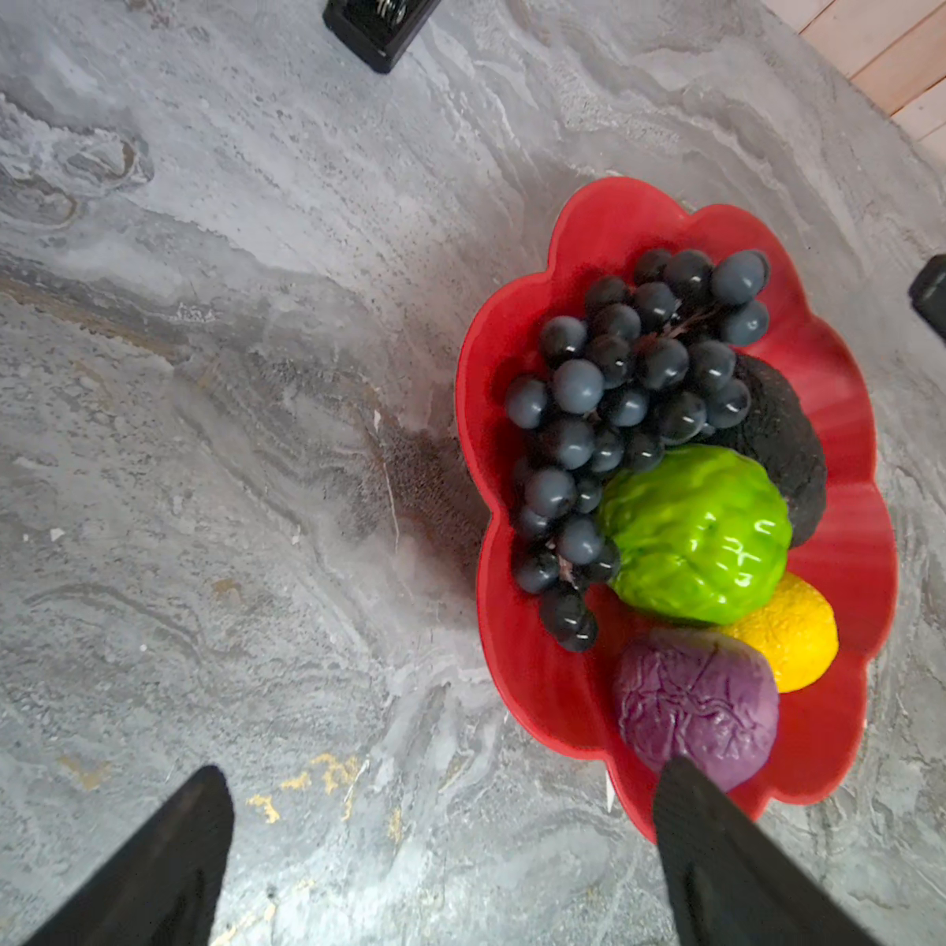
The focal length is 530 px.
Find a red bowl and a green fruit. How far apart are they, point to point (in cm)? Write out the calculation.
Red bowl: pixel (623, 218), depth ≈ 21.8 cm
Green fruit: pixel (696, 517), depth ≈ 18.6 cm
Difference across the image ≈ 11.4 cm
Depth difference = 21.8 - 18.6 = 3.2 cm
Distance = √(difference across the image² + depth difference²) = √(11.4² + 3.2²) = 11.8 cm
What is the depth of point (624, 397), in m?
0.192
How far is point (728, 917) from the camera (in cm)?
7.2
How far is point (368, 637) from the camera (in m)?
0.200
